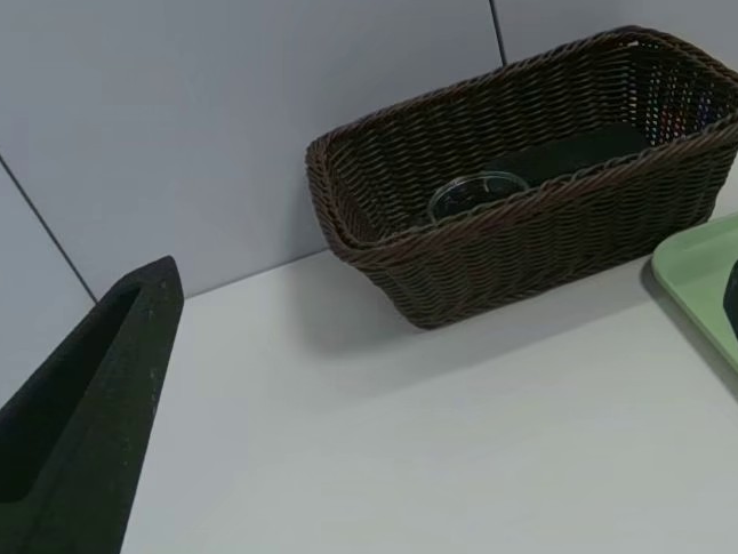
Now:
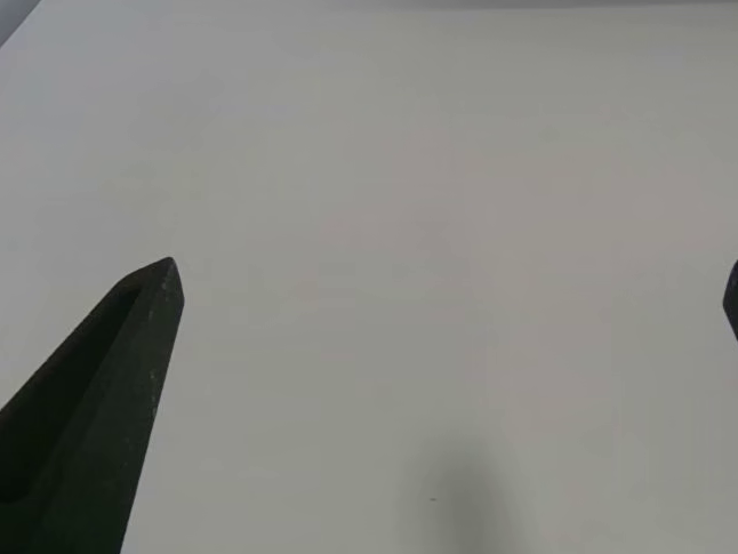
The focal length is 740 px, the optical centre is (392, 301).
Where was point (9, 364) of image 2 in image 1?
out of view
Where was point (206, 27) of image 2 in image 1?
[224, 461]
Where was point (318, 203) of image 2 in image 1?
out of view
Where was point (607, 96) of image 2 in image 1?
[556, 454]
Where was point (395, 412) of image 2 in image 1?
out of view
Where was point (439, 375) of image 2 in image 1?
out of view
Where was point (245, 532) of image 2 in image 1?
out of view
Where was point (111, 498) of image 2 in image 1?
on the gripper
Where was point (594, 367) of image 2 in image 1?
out of view
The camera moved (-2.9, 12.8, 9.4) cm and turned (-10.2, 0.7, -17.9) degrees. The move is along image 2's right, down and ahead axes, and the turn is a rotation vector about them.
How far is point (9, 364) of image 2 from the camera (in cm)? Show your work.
Match in image 1: out of view, so can't triangulate
Depth ≈ 23.2 cm
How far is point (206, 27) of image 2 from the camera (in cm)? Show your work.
Match in image 1: (224, 461)
Lens distortion: small
Corrected for the turn = (224, 461) rotated by (10.2, -0.7, 17.9) degrees = (197, 270)
Shift in y = 270 − 27 = 243 px
Pixels from centre = 270 − 301 = -31 px
Depth = (focal length × move down − pixels from centre × move ahead) / shift = (740 × 12.8 − (-31) × 9.4) / 243 = (9472 − (-291.4)) / 243 = 9763.4 / 243 = 40.2 cm
